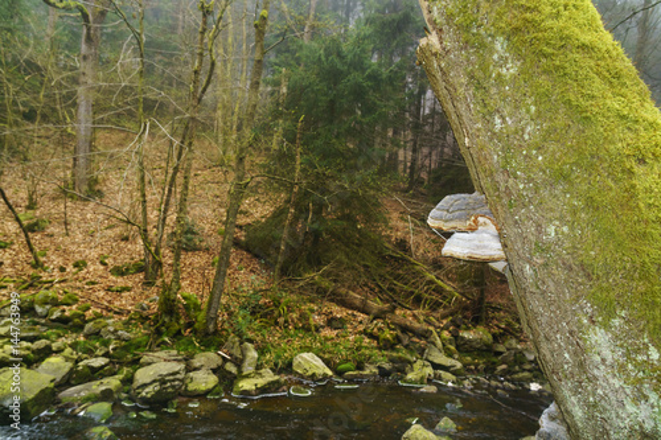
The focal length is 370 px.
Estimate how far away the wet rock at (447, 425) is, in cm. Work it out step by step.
Endpoints: (434, 428), (457, 428)
Real size: about 35.3 cm
Size in the image = 457 - 434 = 23 px
Depth = focal length * real size / size in the image = 370 * 35.3 / 23 = 567.9 cm
